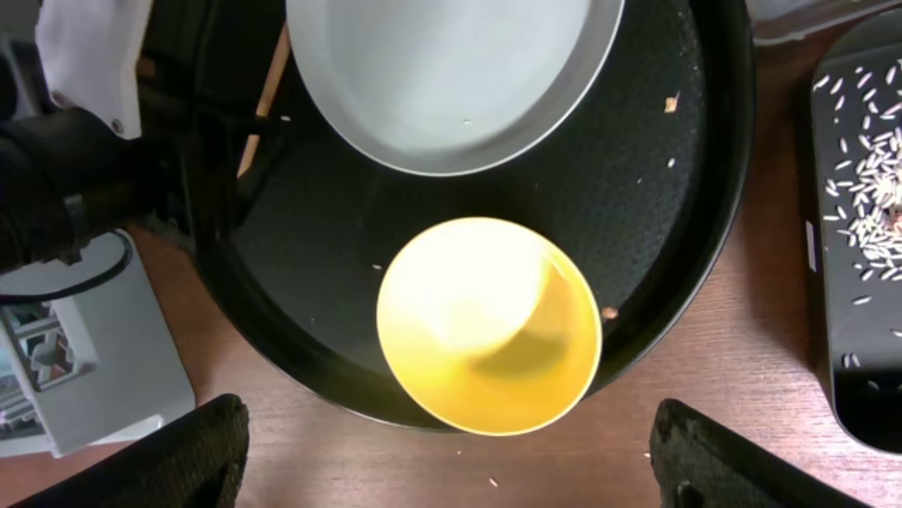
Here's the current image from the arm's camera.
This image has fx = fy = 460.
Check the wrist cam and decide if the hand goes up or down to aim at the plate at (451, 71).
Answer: up
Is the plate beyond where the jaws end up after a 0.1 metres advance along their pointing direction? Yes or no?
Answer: yes
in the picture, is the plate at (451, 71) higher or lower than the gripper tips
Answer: higher
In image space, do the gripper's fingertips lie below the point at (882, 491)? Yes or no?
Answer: no
